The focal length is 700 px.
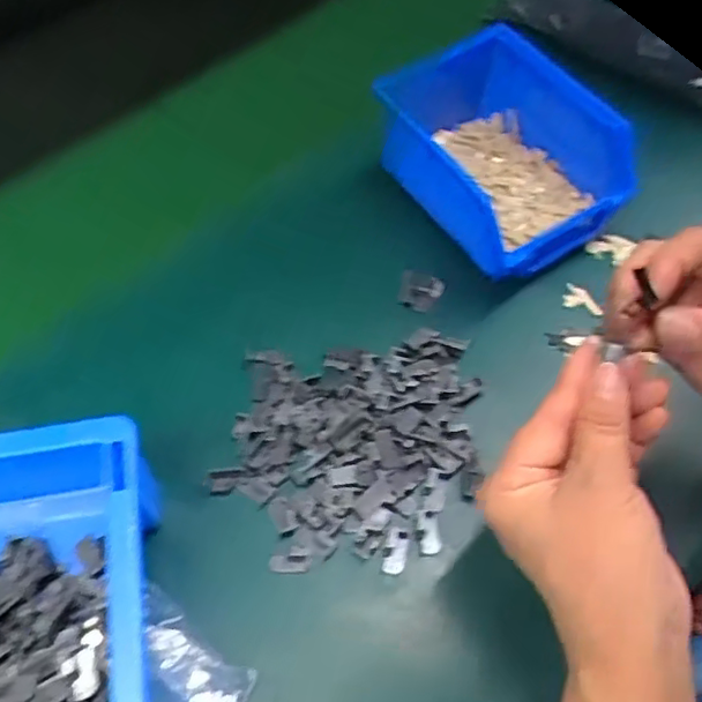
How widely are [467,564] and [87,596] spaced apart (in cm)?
18.3

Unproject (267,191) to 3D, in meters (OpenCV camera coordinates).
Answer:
(-0.068, -0.129, 0.567)

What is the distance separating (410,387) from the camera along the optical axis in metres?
0.399

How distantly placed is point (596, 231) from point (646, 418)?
183 mm

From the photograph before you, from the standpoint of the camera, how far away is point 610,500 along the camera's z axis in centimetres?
25.0

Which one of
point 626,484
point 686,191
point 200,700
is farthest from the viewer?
point 686,191

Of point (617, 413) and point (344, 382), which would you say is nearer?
point (617, 413)

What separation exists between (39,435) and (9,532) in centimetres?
6.1

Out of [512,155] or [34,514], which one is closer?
[34,514]

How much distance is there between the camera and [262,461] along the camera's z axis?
37.6 cm

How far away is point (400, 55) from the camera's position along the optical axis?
765mm

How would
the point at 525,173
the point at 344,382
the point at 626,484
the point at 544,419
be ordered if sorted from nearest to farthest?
the point at 626,484 → the point at 544,419 → the point at 344,382 → the point at 525,173

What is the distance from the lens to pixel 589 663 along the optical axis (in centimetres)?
24.1

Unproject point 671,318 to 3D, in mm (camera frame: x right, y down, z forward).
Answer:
(127, -13, 279)

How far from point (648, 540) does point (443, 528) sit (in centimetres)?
13.2

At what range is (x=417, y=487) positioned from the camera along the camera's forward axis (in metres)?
0.371

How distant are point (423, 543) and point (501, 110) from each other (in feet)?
0.984

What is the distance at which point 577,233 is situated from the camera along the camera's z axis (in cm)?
43.5

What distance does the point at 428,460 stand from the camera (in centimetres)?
37.7

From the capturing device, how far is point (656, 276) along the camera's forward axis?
289 mm

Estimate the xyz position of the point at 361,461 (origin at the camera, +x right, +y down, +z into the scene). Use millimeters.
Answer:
(6, 59, 376)

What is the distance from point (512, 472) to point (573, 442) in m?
0.027

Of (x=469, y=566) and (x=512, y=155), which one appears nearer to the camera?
(x=469, y=566)
